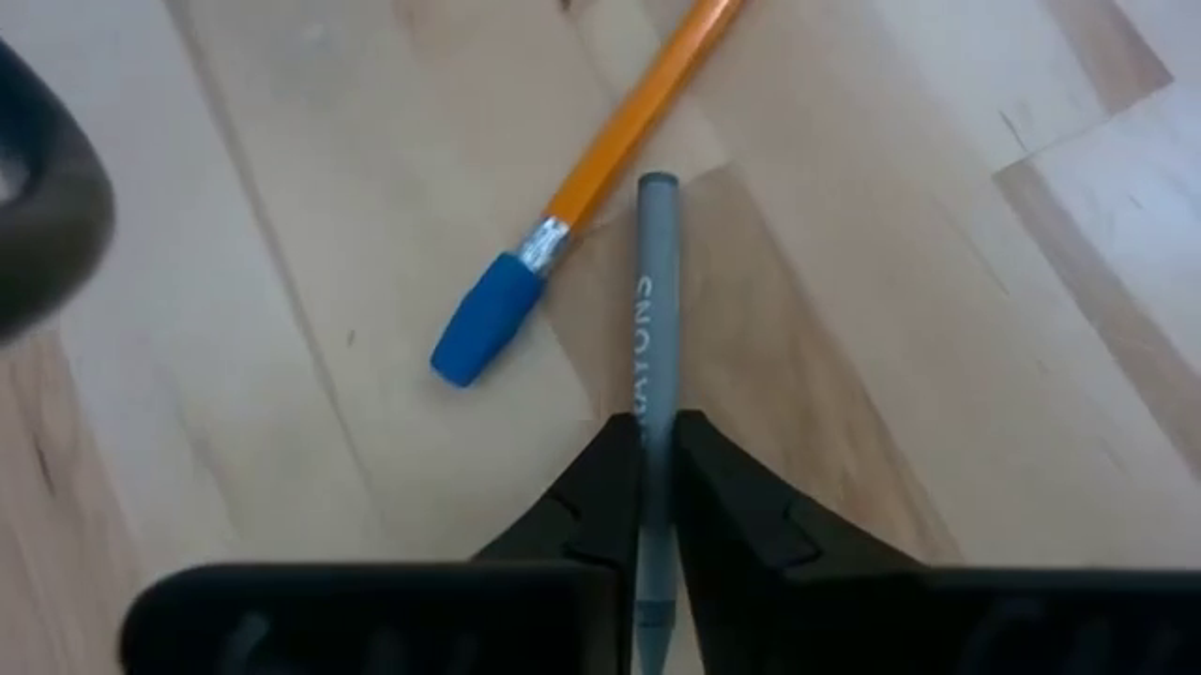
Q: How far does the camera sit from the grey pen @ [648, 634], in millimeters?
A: It's 82 millimeters away.
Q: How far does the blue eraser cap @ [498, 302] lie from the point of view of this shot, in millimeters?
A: 82 millimeters or so.
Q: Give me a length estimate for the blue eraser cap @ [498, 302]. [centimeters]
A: Around 1.9 centimeters, longest side.
